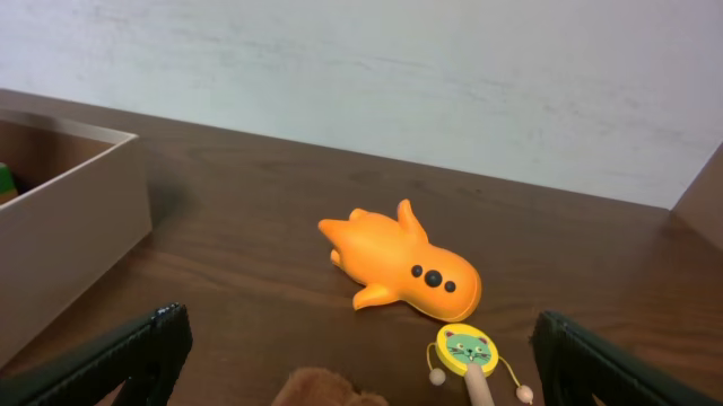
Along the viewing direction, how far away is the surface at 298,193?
18.8 in
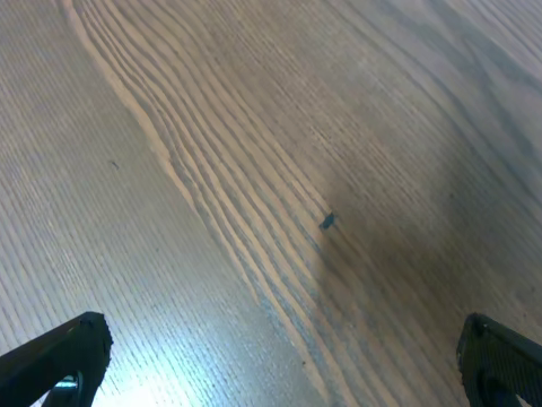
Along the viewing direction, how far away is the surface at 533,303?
9.7 in
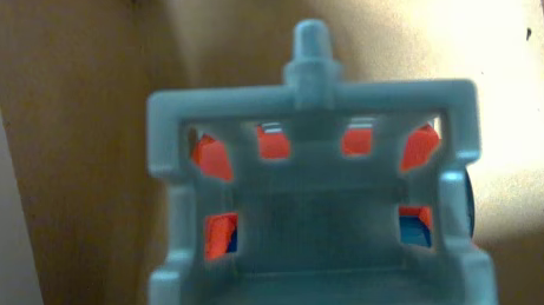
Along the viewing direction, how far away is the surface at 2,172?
3.3 in
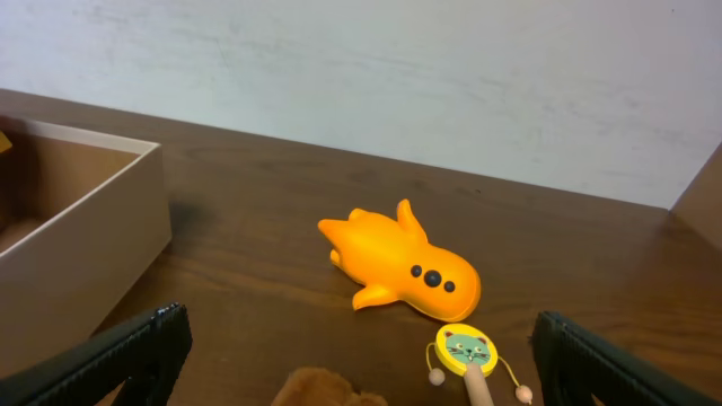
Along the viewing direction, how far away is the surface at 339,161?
22.8 in
